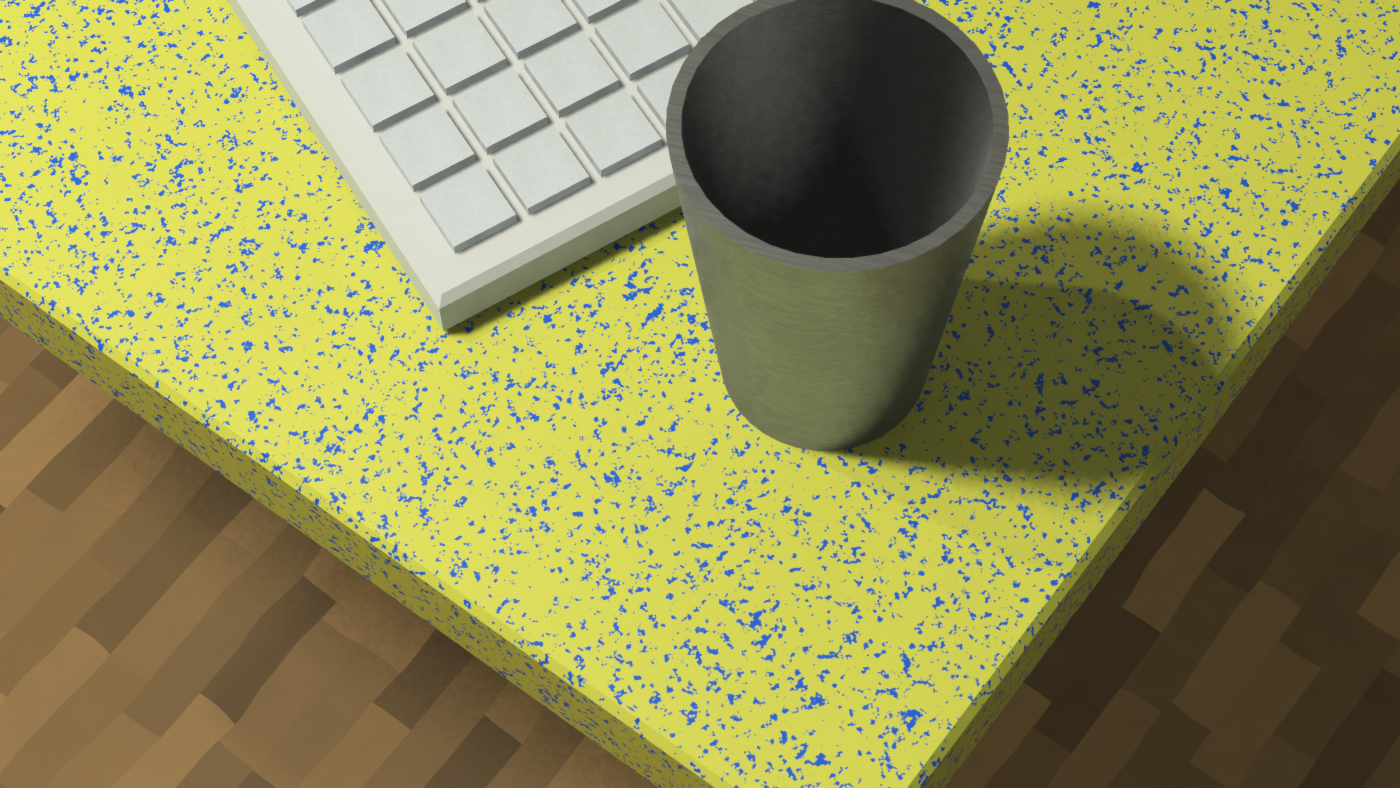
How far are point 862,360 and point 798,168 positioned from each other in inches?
2.11

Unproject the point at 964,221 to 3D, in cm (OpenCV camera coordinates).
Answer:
(5.0, -3.3, 51.9)

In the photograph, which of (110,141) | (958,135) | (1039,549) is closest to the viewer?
(958,135)

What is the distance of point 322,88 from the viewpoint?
63.3cm

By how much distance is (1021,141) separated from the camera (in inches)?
25.21

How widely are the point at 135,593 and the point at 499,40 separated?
0.749 m

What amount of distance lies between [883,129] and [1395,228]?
35.51 inches

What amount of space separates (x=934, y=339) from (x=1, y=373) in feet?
2.983

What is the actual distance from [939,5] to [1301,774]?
712 millimetres

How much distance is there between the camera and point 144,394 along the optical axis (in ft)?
2.046

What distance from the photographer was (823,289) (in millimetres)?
522

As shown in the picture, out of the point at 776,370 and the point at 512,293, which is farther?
the point at 512,293

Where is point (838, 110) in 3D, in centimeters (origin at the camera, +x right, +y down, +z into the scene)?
(2.9, -5.9, 57.3)

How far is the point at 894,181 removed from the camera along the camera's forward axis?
0.586 meters

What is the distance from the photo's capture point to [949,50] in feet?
1.777

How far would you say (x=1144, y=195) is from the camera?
2.076 feet

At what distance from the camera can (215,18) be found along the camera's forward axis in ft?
2.164

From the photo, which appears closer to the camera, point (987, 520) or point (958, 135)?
point (958, 135)

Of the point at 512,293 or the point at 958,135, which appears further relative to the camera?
the point at 512,293

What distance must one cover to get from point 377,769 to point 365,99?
705 millimetres

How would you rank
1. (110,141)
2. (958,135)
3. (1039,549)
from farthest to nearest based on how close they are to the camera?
(110,141) > (1039,549) > (958,135)

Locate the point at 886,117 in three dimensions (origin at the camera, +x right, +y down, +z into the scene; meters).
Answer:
(0.039, -0.058, 0.571)

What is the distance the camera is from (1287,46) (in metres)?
0.652
